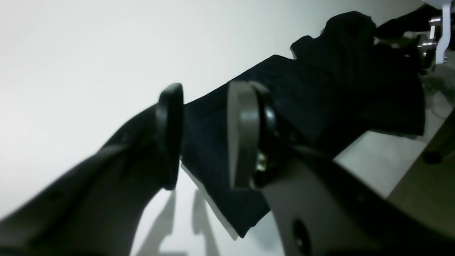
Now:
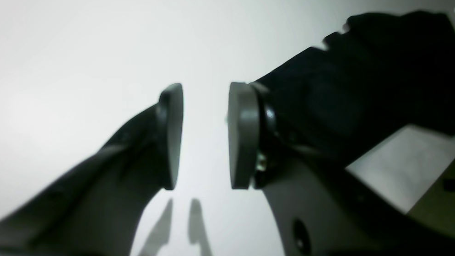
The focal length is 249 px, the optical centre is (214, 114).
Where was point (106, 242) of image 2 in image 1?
on the gripper
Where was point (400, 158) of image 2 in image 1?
[383, 143]
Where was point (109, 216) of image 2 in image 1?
on the gripper
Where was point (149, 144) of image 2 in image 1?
on the gripper
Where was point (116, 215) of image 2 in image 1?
on the gripper
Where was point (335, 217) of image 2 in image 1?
on the gripper
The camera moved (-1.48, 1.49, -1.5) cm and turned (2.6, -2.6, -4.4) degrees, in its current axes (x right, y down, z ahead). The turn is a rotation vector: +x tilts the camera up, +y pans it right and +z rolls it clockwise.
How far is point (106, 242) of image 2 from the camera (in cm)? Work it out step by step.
Match in image 1: it moves with the camera, so can't triangulate
Depth ≈ 6.8 cm
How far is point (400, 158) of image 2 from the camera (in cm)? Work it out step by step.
Match in image 1: (383, 143)
Lens distortion: small
With the camera's turn undone = (383, 143) rotated by (-2.6, 2.6, 4.4) degrees = (398, 170)
Disparity in y = 170 - 158 = 12 px
Pixels from centre = 170 - 114 = 56 px
Depth = (focal length * move down - pixels from centre * move ahead) / disparity = (249 * 1.49 - 56 * (-1.5)) / 12 = (371.01 - (-84)) / 12 = 455.01 / 12 = 37.9 cm
